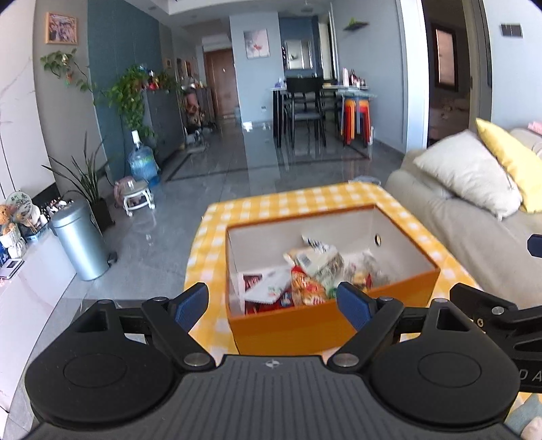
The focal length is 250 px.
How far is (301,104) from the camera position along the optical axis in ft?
10.535

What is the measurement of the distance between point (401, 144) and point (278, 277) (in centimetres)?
238.8

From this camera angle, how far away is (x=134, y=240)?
4.674ft

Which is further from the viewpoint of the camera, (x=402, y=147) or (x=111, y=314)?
(x=402, y=147)

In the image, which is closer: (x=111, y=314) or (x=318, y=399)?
(x=318, y=399)

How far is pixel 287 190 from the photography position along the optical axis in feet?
6.208

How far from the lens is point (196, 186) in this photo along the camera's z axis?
2.096m

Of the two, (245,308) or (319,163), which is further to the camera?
(319,163)

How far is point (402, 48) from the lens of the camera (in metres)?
1.677

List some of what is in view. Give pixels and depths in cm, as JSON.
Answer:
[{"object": "orange box", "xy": [335, 322], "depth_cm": 29.2}]

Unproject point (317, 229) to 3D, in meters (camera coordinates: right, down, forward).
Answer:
(0.083, 0.006, 0.469)

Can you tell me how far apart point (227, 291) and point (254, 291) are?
96 millimetres

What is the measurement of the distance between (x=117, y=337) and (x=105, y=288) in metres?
1.298

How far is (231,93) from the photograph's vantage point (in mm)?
5084

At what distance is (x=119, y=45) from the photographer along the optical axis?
6.091 ft

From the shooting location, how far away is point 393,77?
2031 millimetres

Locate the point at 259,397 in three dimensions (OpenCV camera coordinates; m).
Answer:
(-0.003, 0.038, 0.047)

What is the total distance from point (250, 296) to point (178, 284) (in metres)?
0.787
